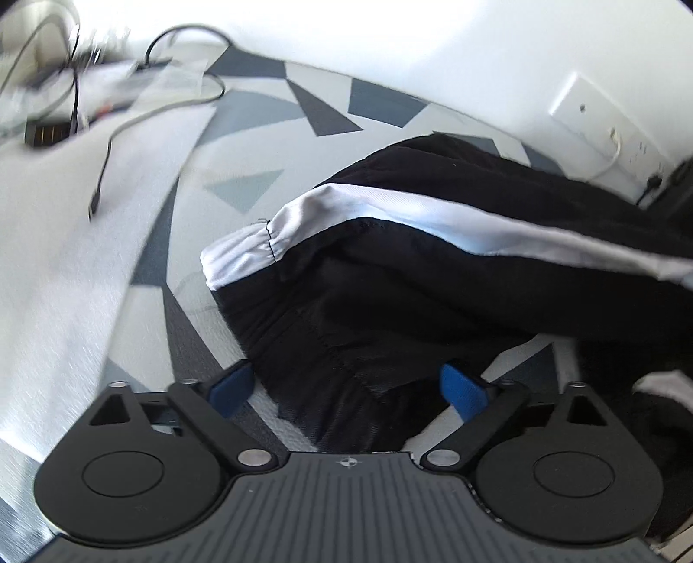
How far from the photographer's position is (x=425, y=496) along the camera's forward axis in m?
0.050

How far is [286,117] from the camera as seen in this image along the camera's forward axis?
308mm

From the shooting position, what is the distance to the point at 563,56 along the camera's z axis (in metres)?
0.317

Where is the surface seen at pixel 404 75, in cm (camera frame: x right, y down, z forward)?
(7.8, -31.5, 39.7)

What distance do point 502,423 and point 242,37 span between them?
0.518 meters

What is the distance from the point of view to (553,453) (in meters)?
0.055

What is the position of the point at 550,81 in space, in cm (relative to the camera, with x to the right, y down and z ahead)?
(31.6, -32.9, 35.9)

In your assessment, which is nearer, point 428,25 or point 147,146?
point 147,146

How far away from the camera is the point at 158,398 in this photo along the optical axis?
8.4cm

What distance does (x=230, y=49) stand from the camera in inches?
14.19

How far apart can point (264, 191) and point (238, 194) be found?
0.071 feet

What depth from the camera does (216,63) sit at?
34.3 cm

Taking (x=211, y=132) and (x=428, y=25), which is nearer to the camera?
(x=211, y=132)

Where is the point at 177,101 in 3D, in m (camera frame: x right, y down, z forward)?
(-0.198, -0.214, 0.285)

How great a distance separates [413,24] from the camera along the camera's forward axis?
0.327 m

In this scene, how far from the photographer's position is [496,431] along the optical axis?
6.9 cm

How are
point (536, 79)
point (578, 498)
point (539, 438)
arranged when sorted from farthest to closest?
point (536, 79), point (539, 438), point (578, 498)

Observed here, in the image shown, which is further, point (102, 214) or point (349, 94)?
point (349, 94)

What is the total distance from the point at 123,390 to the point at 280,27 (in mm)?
474

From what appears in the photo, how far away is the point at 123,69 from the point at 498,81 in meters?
0.582

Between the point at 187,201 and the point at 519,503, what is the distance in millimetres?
265

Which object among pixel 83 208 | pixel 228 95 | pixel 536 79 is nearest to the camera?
pixel 83 208

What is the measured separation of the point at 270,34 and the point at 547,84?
428 mm
